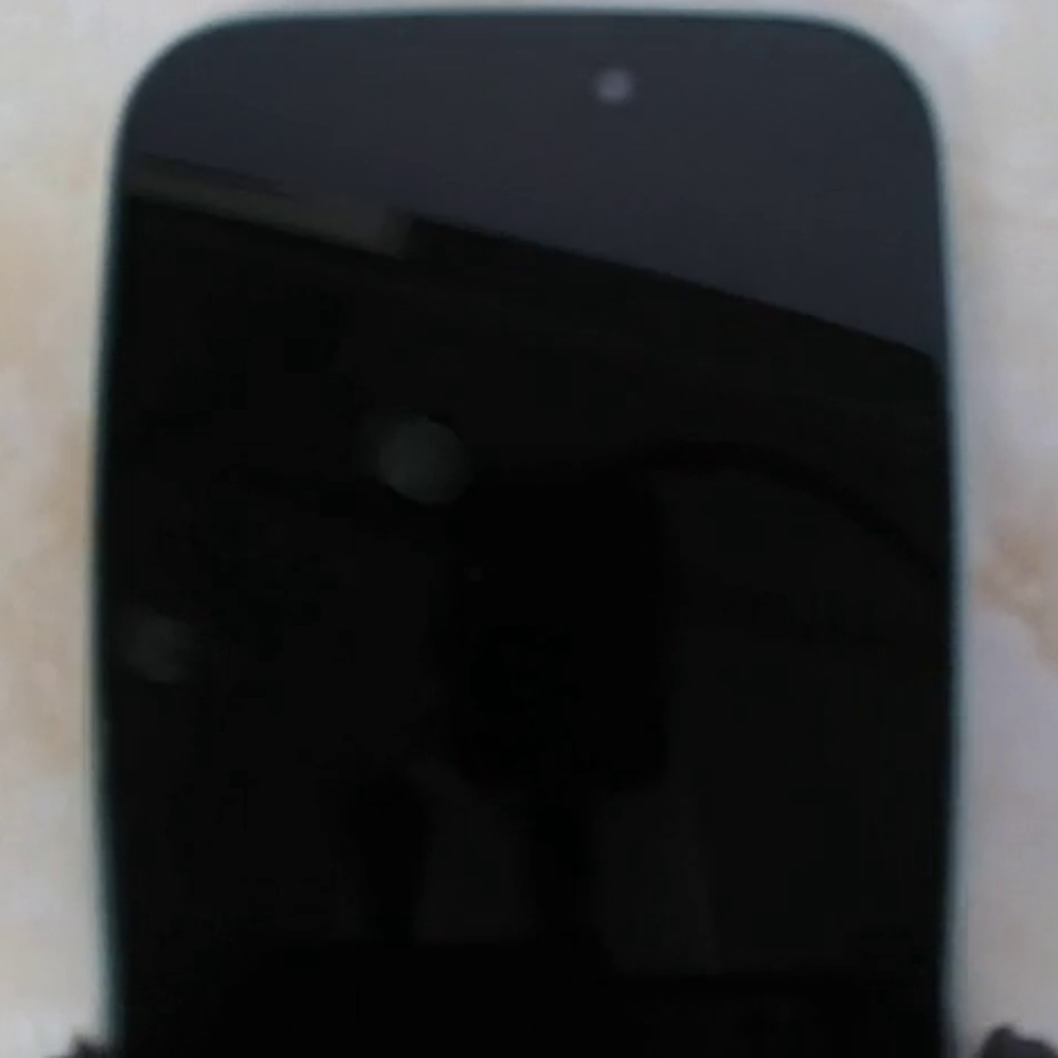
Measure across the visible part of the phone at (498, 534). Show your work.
True size: about 7.3 cm
Edge pixels: (100, 534), (951, 534)
Apparent size = 951 - 100 = 851 px
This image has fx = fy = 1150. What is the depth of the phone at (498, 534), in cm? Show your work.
Distance = focal length * true size / apparent size = 1150 * 7.3 / 851 = 9.9 cm
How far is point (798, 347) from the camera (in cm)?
9.5
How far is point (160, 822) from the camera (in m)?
0.09
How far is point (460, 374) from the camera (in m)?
0.10
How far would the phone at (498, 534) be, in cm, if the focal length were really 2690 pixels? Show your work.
Distance = focal length * true size / apparent size = 2690 * 7.3 / 851 = 23.1 cm
